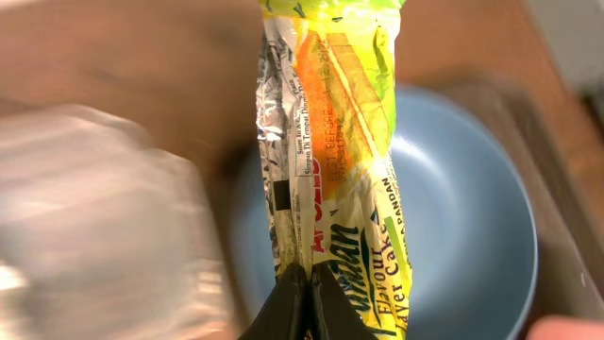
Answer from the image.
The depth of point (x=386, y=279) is 0.081 m.
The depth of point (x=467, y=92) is 0.290 m.
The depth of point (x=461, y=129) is 0.235 m.
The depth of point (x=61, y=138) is 0.253 m.
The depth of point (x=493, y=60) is 0.304 m.
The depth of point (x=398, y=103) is 0.236 m.
